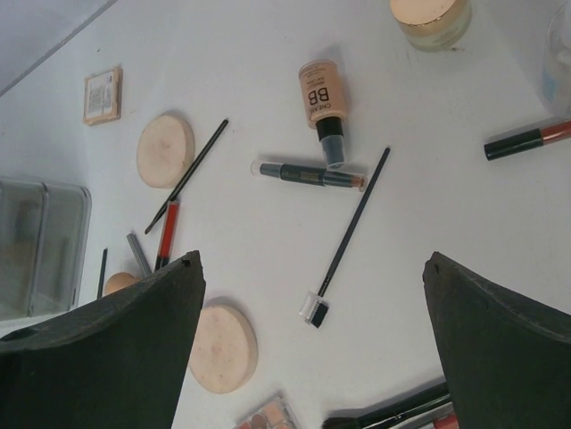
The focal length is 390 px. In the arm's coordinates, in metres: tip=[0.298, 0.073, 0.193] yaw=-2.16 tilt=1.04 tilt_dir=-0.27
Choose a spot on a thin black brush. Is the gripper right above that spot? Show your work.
Thin black brush: at (434, 397)
Spot straight below the gripper: (425, 248)
Gap right in the picture ≈ 0.006 m
Gap up in the picture ≈ -0.115 m
Picture right, in the arm's axes = (cos(yaw), sin(yaw)) = (cos(-2.16), sin(-2.16)) = (-0.556, -0.831)
Picture up, in the arm's axes = (-sin(yaw), cos(yaw)) = (0.831, -0.556)
Move = gap right × picture right + gap up × picture up = 0.006 × (-0.556, -0.831) + (-0.115) × (0.831, -0.556) = (-0.099, 0.059) m
Target = tip + move = (0.298, 0.073) + (-0.099, 0.059) = (0.199, 0.132) m
Distance to move = √((-0.099)² + 0.059²) = 0.115 m
Lined up (within 0.02 m)? 0.115 ≥ 0.02, so no
